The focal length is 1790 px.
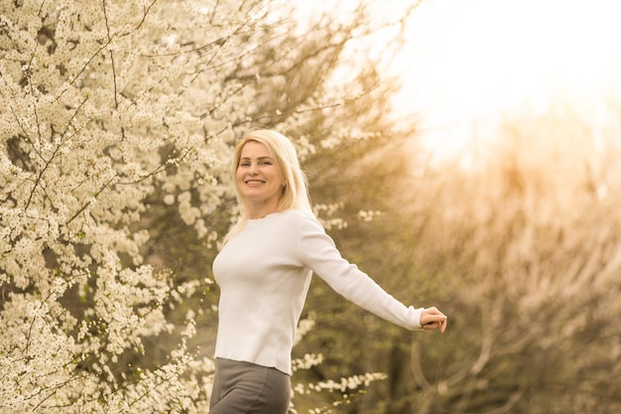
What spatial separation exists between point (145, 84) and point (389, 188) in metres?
7.37

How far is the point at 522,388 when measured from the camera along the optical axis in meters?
24.0

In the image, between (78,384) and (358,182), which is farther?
(358,182)

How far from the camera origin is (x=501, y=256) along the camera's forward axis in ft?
74.6

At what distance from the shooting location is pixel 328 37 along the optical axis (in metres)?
14.3

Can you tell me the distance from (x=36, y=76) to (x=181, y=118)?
2.91 ft

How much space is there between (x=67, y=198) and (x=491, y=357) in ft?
50.0

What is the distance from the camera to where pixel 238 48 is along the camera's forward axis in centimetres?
1371

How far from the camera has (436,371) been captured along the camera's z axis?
82.6 ft

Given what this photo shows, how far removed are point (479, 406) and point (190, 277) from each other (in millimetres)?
12324

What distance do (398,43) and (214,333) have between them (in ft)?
9.77

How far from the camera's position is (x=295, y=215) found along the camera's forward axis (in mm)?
5488

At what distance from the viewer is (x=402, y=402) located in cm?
2327

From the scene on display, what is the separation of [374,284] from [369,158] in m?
12.6

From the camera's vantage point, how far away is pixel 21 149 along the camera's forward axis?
11.4m

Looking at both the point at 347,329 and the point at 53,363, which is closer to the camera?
the point at 53,363

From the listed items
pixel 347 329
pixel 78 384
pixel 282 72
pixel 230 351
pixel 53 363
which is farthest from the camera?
pixel 347 329

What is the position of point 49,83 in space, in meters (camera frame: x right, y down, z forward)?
(-1.55, -0.73, 10.61)

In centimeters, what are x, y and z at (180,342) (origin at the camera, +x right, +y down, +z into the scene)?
(-111, 114, 1517)

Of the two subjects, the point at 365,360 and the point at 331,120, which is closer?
the point at 331,120

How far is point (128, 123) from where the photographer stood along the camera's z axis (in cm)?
1016

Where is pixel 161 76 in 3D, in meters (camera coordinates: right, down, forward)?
(-0.92, -0.80, 11.05)

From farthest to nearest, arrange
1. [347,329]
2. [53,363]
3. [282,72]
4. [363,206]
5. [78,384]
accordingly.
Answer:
[347,329], [363,206], [282,72], [78,384], [53,363]
